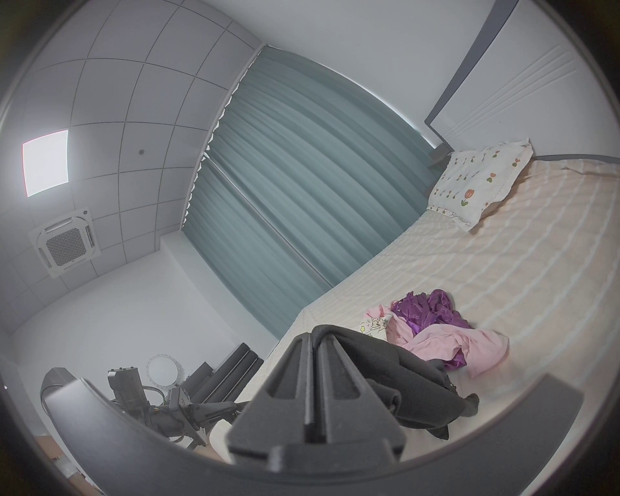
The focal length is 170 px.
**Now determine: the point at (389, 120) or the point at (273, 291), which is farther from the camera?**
That would be the point at (273, 291).

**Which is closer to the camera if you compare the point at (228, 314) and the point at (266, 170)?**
The point at (266, 170), by the look of it.

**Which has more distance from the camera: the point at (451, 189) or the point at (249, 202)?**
The point at (249, 202).

